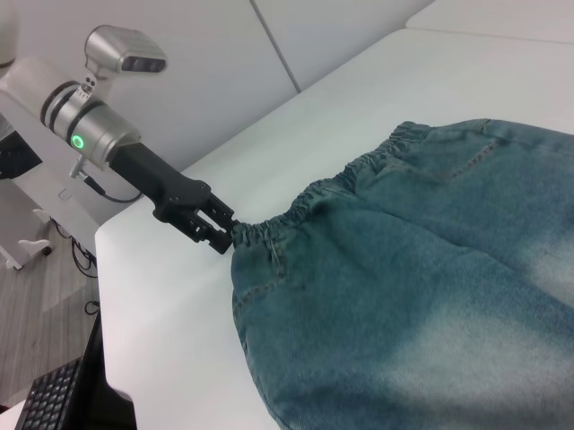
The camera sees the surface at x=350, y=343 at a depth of forty centimetres.
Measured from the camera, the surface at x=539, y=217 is forty-one centimetres away.
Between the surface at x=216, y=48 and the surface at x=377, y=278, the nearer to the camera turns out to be the surface at x=377, y=278.
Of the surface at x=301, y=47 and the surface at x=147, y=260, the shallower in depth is the surface at x=147, y=260.
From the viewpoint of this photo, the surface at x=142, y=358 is fifty-three centimetres away.
